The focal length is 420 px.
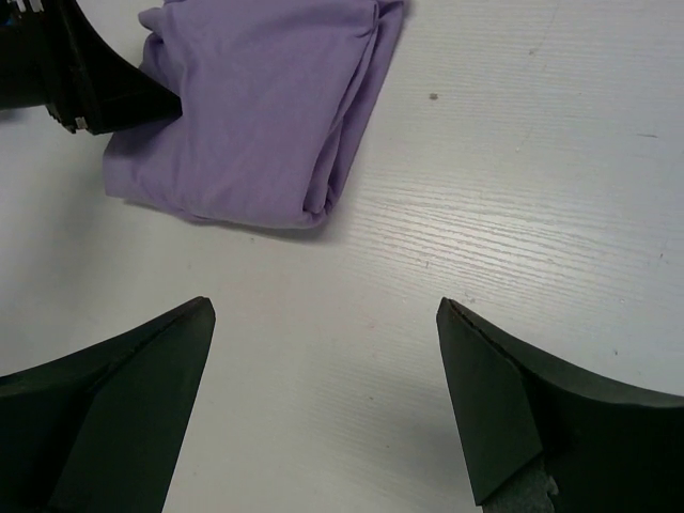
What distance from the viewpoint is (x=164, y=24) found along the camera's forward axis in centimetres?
38.1

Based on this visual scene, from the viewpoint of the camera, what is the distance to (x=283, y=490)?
0.33 metres

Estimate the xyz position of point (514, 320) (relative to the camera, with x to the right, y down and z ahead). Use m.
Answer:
(0.116, 0.038, 0.280)

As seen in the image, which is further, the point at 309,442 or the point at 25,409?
the point at 309,442

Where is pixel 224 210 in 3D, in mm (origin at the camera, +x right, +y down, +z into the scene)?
(-93, -42, 333)

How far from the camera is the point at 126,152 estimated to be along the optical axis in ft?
1.26

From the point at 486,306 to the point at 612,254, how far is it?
84 mm

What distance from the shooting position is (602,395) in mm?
68

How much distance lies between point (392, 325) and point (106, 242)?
1.019 feet

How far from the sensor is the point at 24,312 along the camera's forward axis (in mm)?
461

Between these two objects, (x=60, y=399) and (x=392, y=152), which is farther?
(x=392, y=152)

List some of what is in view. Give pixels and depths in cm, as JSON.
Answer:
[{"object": "lavender t-shirt", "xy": [267, 118], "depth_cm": 33.1}]

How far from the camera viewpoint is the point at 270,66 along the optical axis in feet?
1.12

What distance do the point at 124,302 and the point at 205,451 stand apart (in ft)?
0.54

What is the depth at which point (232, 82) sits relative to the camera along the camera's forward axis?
1.146ft

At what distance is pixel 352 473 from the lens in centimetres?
30.8

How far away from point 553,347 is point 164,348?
24.6 centimetres

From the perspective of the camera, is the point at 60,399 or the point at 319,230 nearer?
the point at 60,399
